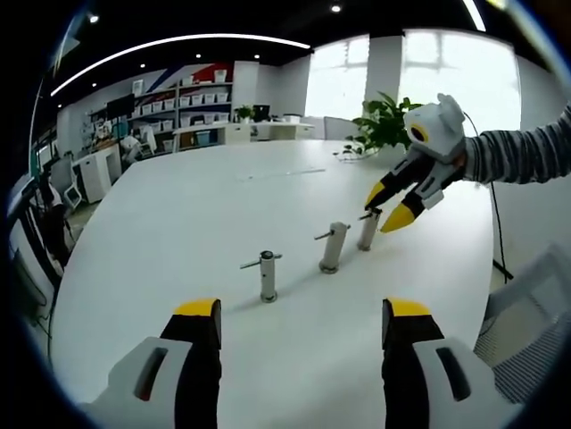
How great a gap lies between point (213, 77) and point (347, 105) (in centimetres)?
377.0

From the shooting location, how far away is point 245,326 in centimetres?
15.9

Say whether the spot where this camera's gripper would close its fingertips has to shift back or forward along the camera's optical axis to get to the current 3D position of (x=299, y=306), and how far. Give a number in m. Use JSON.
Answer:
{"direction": "forward", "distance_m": 0.071}

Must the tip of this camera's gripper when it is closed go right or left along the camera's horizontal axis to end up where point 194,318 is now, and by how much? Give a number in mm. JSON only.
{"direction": "left", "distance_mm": 53}

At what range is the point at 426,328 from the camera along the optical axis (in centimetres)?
6.4

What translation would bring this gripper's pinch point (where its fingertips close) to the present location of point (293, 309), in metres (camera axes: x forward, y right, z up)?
(0.067, -0.008, -0.036)

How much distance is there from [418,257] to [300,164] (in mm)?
514

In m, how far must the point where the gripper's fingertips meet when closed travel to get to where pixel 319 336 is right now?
0.07

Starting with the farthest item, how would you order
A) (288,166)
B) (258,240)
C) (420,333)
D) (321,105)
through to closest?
1. (321,105)
2. (288,166)
3. (258,240)
4. (420,333)

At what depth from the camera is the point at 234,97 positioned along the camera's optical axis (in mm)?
4253

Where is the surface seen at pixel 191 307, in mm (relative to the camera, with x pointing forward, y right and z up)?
(81, -56, -47)

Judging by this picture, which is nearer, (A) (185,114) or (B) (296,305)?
(B) (296,305)

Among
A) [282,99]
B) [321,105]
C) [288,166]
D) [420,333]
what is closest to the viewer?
[420,333]

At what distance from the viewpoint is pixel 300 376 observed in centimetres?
12.0

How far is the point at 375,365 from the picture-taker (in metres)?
0.13

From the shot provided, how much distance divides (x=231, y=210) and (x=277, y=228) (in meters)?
0.10

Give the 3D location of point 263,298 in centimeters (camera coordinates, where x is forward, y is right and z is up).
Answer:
(18.7, -3.6, -8.4)

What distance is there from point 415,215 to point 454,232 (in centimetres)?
26.5

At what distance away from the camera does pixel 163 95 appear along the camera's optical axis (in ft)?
10.45

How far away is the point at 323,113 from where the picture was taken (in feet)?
12.00

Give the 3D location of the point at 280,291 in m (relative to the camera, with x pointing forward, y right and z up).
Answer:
(0.201, -0.019, -0.082)

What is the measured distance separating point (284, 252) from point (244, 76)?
19.240 feet

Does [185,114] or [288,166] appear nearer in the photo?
[288,166]

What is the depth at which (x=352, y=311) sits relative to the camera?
183mm

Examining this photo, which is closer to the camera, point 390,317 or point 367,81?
point 390,317

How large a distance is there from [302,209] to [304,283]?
0.591 ft

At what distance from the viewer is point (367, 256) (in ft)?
0.86
